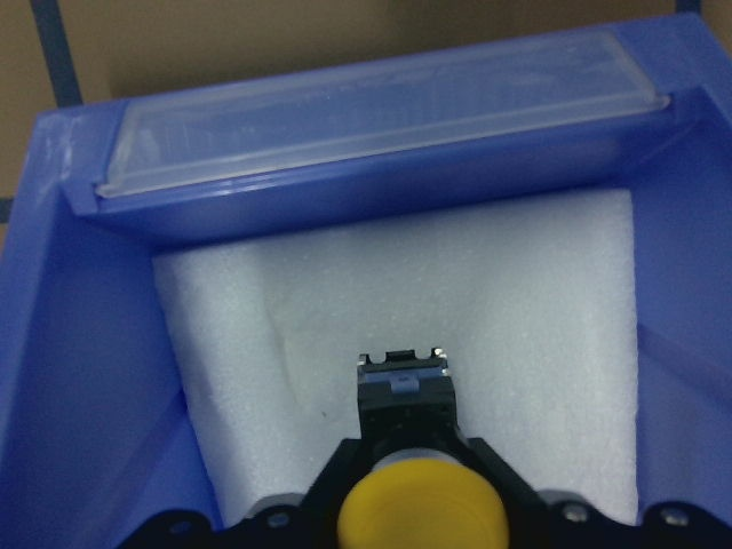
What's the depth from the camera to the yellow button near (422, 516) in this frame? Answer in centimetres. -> About 10.6 cm
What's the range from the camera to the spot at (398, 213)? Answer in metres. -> About 0.184 m
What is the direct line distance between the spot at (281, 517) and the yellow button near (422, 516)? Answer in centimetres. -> About 2.9 cm
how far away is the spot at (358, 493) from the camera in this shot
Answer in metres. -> About 0.113 m
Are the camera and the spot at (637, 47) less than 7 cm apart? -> Nope
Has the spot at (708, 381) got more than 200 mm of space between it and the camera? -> Nope
